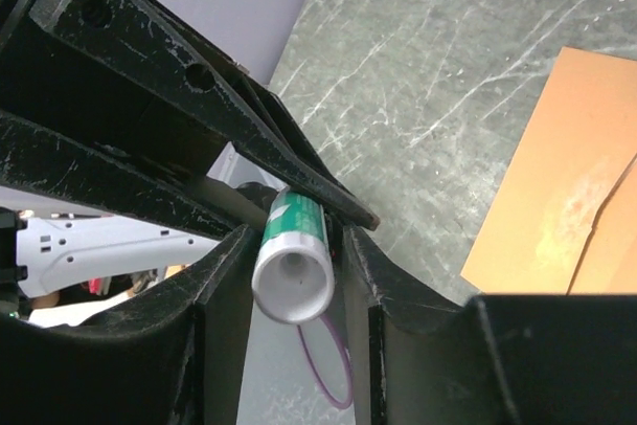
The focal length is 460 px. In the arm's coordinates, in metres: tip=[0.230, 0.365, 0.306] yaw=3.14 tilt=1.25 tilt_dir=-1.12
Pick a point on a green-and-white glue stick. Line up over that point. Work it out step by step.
Green-and-white glue stick: at (293, 280)
Spot straight below the gripper: (633, 241)
Gap right in the picture ≈ 0.020 m, ignoring height (the point only appears left of the landing spot because of the viewpoint)
Gap up in the picture ≈ -0.013 m
Picture right, in the arm's axes = (cos(yaw), sin(yaw)) = (cos(3.14), sin(3.14)) = (-1.000, 0.002)
Picture up, in the arm's axes = (-sin(yaw), cos(yaw)) = (-0.002, -1.000)
Move = gap right × picture right + gap up × picture up = 0.020 × (-1.000, 0.002) + (-0.013) × (-0.002, -1.000) = (-0.020, 0.013) m
Target = tip + move = (0.230, 0.365) + (-0.020, 0.013) = (0.210, 0.378) m
Distance to move = √((-0.020)² + 0.013²) = 0.024 m
Lined up before the move (within 0.02 m)? 0.024 ≥ 0.02, so no
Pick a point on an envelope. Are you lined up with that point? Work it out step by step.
Envelope: at (608, 222)
Spot straight below the gripper: (633, 241)
Gap right in the picture ≈ -0.016 m
Gap up in the picture ≈ 0.014 m
Picture right, in the arm's axes = (cos(yaw), sin(yaw)) = (cos(3.14), sin(3.14)) = (-1.000, 0.002)
Picture up, in the arm's axes = (-sin(yaw), cos(yaw)) = (-0.002, -1.000)
Move = gap right × picture right + gap up × picture up = -0.016 × (-1.000, 0.002) + 0.014 × (-0.002, -1.000) = (0.016, -0.014) m
Target = tip + move = (0.230, 0.365) + (0.016, -0.014) = (0.246, 0.351) m
Distance to move = √(0.016² + (-0.014)²) = 0.021 m
Lined up (within 0.02 m)? 0.021 ≥ 0.02, so no
